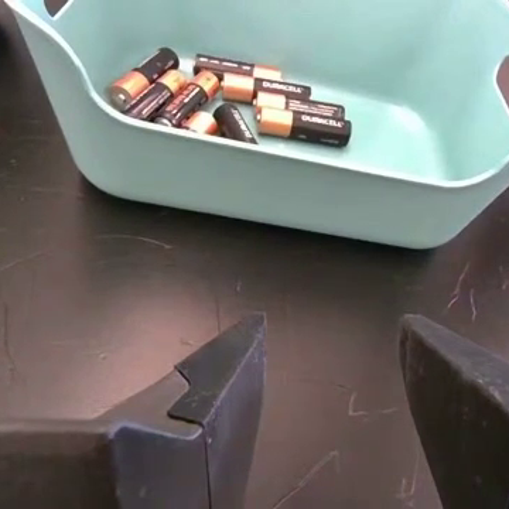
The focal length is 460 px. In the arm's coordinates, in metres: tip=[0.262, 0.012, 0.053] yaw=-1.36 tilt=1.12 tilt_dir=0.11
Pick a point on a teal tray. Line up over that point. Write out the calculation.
Teal tray: at (398, 58)
Going straight down, the gripper lands at: (280, 459)
Error right in the picture ≈ 0.057 m
Error up in the picture ≈ 0.223 m
Picture right, in the arm's axes = (cos(yaw), sin(yaw)) = (cos(-1.36), sin(-1.36)) = (0.209, -0.978)
Picture up, in the arm's axes = (-sin(yaw), cos(yaw)) = (0.978, 0.209)
Move = error right × picture right + error up × picture up = 0.057 × (0.209, -0.978) + 0.223 × (0.978, 0.209) = (0.230, -0.009) m
Goal = tip + move = (0.262, 0.012) + (0.230, -0.009) = (0.492, 0.003) m
Distance to move = √(0.230² + (-0.009)²) = 0.230 m
Lined up before the move (within 0.02 m)? 0.230 ≥ 0.02, so no
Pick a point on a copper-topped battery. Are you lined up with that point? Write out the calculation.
Copper-topped battery: at (243, 86)
Going straight down, the gripper lands at: (280, 459)
Error right in the picture ≈ -0.033 m
Error up in the picture ≈ 0.199 m
Picture right, in the arm's axes = (cos(yaw), sin(yaw)) = (cos(-1.36), sin(-1.36)) = (0.209, -0.978)
Picture up, in the arm's axes = (-sin(yaw), cos(yaw)) = (0.978, 0.209)
Move = error right × picture right + error up × picture up = -0.033 × (0.209, -0.978) + 0.199 × (0.978, 0.209) = (0.188, 0.074) m
Goal = tip + move = (0.262, 0.012) + (0.188, 0.074) = (0.450, 0.086) m
Distance to move = √(0.188² + 0.074²) = 0.202 m
Lined up (within 0.02 m)? 0.202 ≥ 0.02, so no
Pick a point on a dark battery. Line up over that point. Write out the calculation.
Dark battery: at (228, 115)
Going straight down, the gripper lands at: (280, 459)
Error right in the picture ≈ -0.039 m
Error up in the picture ≈ 0.175 m
Picture right, in the arm's axes = (cos(yaw), sin(yaw)) = (cos(-1.36), sin(-1.36)) = (0.209, -0.978)
Picture up, in the arm's axes = (-sin(yaw), cos(yaw)) = (0.978, 0.209)
Move = error right × picture right + error up × picture up = -0.039 × (0.209, -0.978) + 0.175 × (0.978, 0.209) = (0.163, 0.075) m
Goal = tip + move = (0.262, 0.012) + (0.163, 0.075) = (0.425, 0.087) m
Distance to move = √(0.163² + 0.075²) = 0.179 m
Lined up before the move (within 0.02 m)? 0.179 ≥ 0.02, so no
